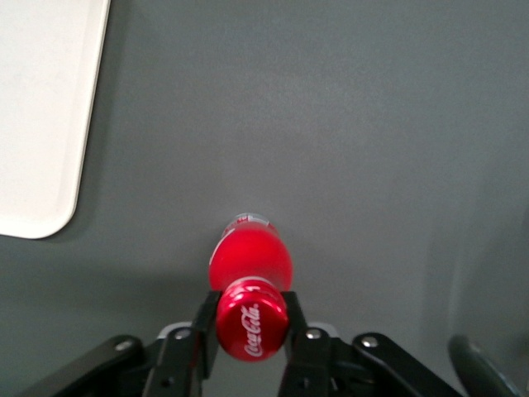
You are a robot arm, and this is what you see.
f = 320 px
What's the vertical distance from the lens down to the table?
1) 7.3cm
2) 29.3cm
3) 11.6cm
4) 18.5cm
2
